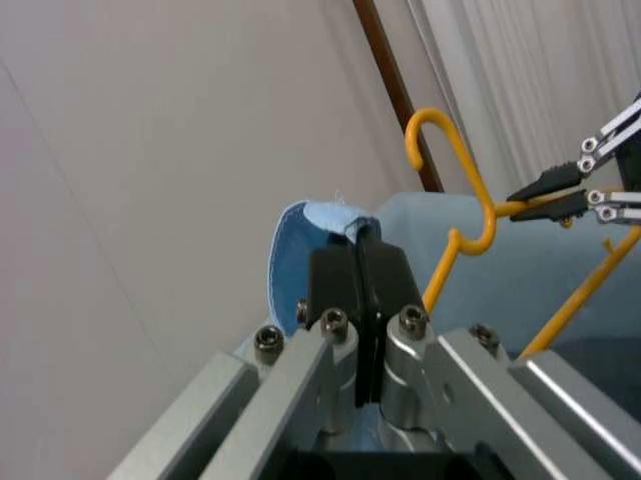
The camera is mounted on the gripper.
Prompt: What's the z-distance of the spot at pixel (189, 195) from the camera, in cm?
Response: 64.7 cm

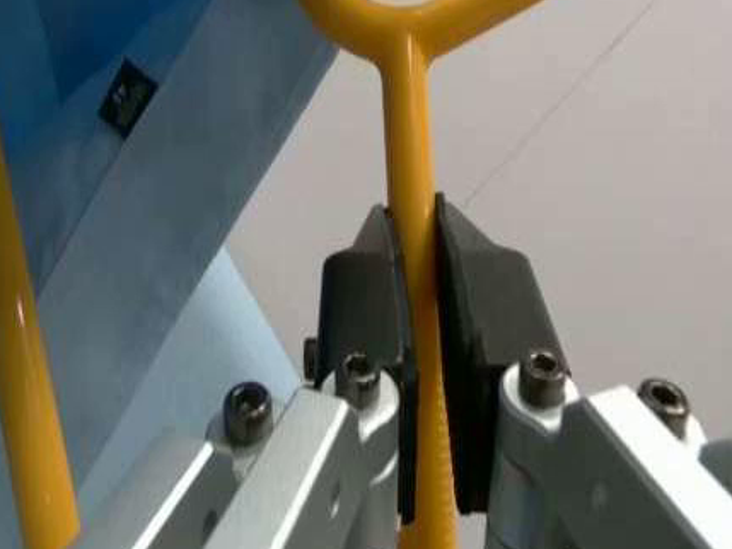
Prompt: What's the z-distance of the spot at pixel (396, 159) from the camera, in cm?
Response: 13.2 cm

